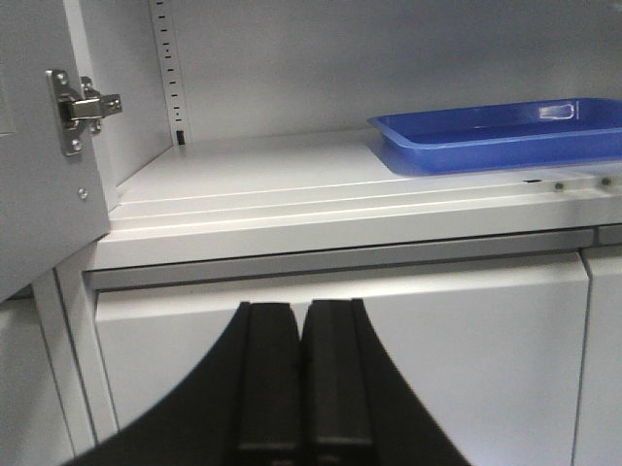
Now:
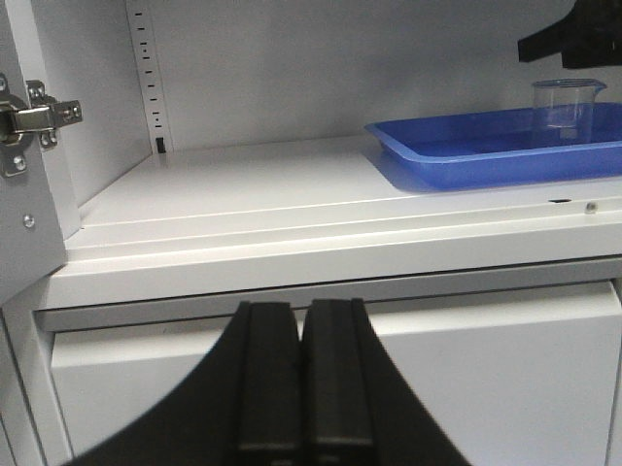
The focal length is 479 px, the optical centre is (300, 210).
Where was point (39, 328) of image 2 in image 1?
[86, 286]
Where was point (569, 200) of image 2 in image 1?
[540, 180]
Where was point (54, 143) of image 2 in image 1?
[99, 130]
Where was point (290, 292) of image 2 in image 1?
[299, 258]
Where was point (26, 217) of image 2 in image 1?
[81, 190]
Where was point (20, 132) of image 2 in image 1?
[76, 119]
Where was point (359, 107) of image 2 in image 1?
[363, 103]
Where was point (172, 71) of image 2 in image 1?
[190, 69]
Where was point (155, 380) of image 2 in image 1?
[184, 332]
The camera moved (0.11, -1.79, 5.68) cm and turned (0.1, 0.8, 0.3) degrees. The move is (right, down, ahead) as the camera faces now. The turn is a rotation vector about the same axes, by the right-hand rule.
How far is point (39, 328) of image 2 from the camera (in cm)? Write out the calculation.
Match in image 1: (86, 286)
Lens distortion: small
With the camera's turn undone = (86, 286) rotated by (-0.1, -0.8, -0.3) degrees = (78, 288)
Shift in y = 288 - 328 = -40 px
Pixels from centre = 288 - 210 = 78 px
Depth = (focal length * move down - pixels from centre * move ahead) / shift = (479 * (-1.79) - 78 * 5.68) / (-40) = (-857.41 - 443.04) / (-40) = -1300.45 / (-40) = 32.5 cm
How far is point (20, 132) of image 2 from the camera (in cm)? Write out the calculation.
Match in image 1: (76, 119)
Lens distortion: small
With the camera's turn undone = (76, 119) rotated by (-0.1, -0.8, -0.3) degrees = (67, 120)
Shift in x = 67 - 20 = 47 px
Pixels from centre = 67 - 300 = -233 px
Depth = (focal length * move right - pixels from centre * move ahead) / shift = (479 * 0.11 - (-233) * 5.68) / 47 = (52.69 - (-1323.44)) / 47 = 1376.13 / 47 = 29.3 cm
